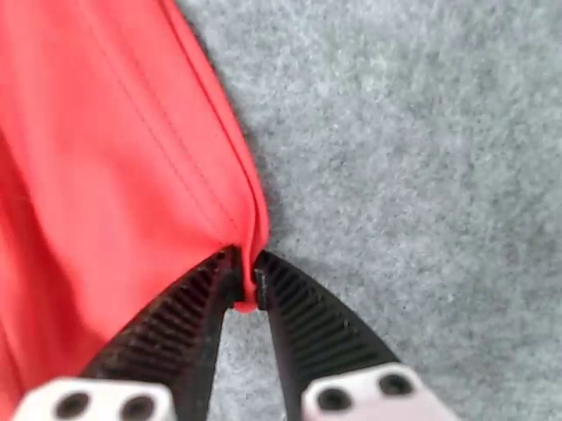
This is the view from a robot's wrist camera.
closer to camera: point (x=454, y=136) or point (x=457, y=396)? point (x=454, y=136)
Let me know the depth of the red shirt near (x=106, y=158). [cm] 10.6
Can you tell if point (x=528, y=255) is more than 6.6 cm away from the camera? yes
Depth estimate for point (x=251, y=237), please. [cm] 11.2
